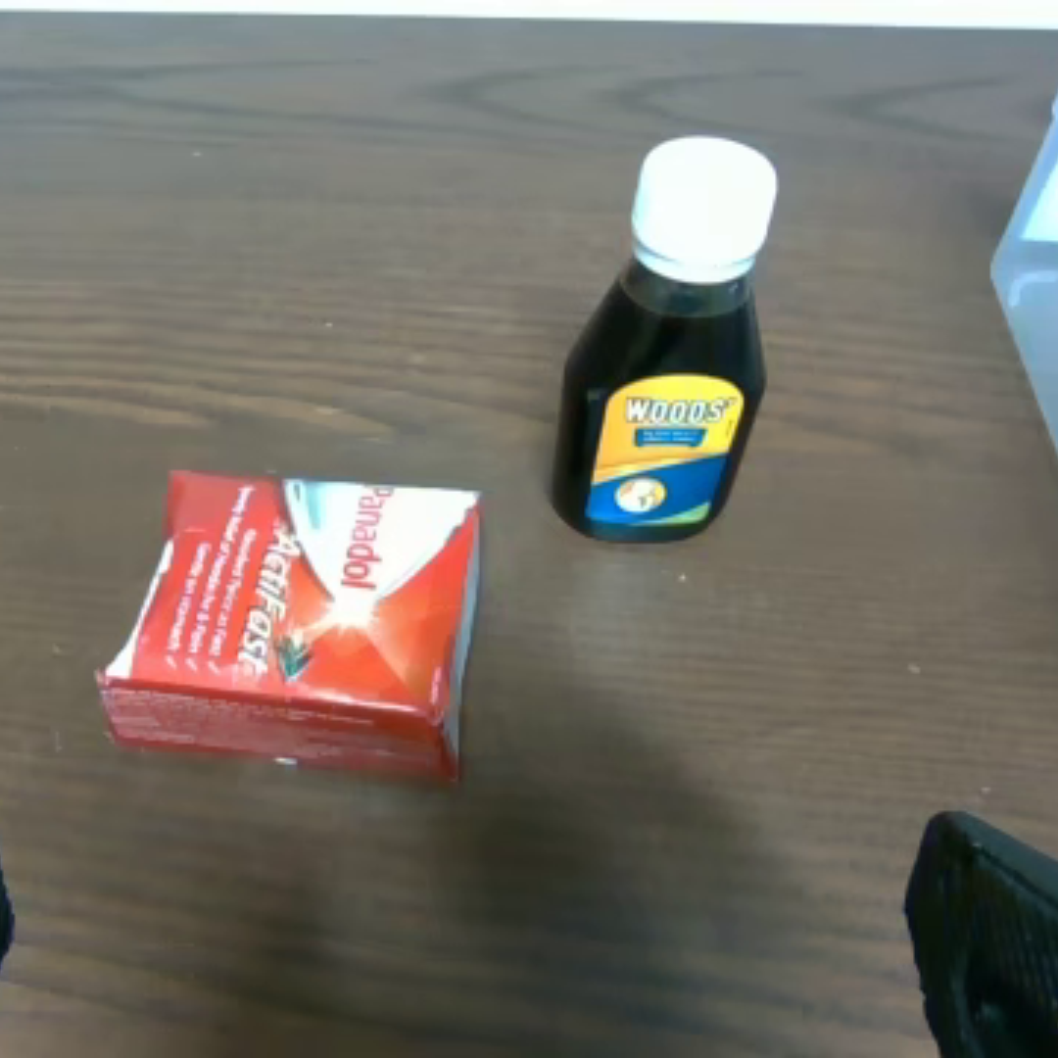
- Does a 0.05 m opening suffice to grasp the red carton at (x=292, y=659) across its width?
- no
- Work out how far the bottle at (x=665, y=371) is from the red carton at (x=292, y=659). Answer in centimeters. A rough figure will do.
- 11 cm
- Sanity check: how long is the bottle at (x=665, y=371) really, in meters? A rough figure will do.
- 0.11 m
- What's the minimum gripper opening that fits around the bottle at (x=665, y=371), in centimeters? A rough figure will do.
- 4 cm
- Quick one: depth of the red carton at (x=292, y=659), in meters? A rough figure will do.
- 0.22 m
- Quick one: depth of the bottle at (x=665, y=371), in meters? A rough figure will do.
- 0.23 m
